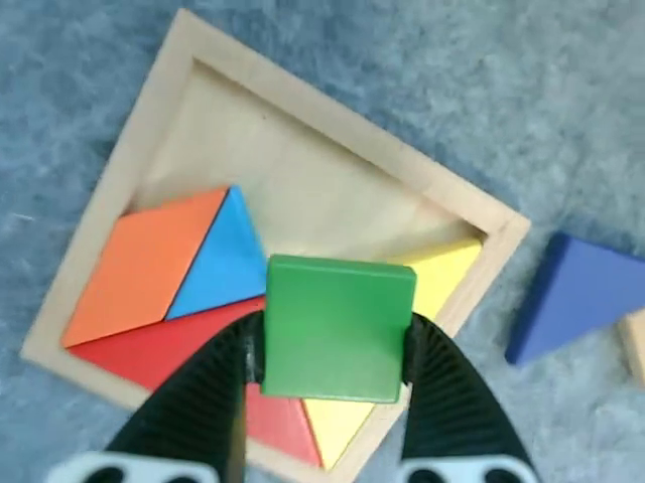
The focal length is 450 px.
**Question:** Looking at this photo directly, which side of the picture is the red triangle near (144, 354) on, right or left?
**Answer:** left

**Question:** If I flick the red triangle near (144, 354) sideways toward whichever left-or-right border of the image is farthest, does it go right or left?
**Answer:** right

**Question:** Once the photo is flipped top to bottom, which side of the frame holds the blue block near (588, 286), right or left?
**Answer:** right

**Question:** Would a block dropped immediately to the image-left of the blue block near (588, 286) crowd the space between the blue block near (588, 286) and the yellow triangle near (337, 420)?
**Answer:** yes

